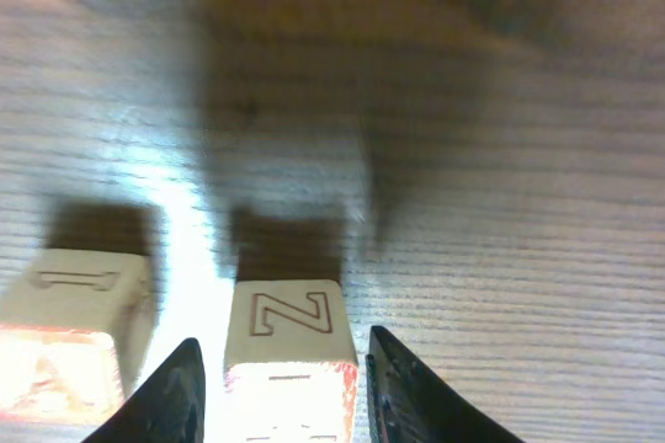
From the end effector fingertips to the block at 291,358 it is 1 centimeter.
